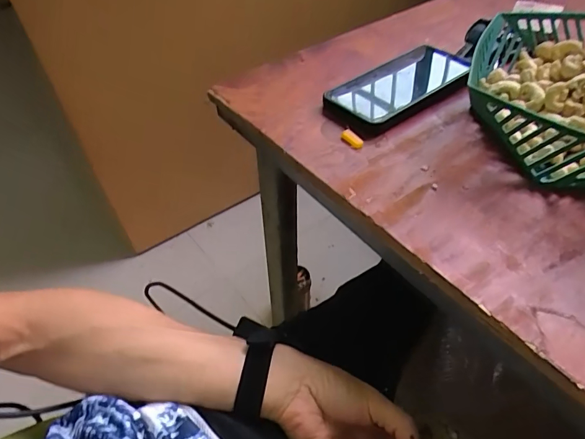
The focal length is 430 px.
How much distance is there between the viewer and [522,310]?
266 millimetres

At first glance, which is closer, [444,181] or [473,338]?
[444,181]

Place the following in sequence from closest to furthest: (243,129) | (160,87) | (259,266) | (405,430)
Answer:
(405,430) < (243,129) < (160,87) < (259,266)

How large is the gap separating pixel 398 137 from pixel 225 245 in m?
0.66

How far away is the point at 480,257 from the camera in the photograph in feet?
0.97

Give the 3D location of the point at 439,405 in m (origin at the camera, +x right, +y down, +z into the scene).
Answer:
(0.245, 0.312, 0.714)

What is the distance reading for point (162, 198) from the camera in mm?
880

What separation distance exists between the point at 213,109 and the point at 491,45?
0.34m

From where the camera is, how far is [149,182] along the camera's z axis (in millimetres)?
840

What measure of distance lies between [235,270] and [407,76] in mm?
603

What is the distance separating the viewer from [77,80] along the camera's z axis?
62.0cm

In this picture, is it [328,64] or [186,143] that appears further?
[186,143]

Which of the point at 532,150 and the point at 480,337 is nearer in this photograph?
the point at 532,150

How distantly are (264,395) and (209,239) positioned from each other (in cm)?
69.5

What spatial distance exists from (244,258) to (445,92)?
621 mm

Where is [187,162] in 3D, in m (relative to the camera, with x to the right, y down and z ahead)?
(-0.187, -0.101, 0.760)

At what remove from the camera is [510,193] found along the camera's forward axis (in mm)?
335

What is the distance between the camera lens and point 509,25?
15.68 inches

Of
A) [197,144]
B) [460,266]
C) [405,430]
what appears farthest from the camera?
[197,144]

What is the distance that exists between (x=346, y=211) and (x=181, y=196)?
0.59 m

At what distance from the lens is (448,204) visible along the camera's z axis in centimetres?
32.9

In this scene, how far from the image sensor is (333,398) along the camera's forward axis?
340mm

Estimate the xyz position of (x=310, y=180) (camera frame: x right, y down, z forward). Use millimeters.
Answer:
(16, -34, 371)
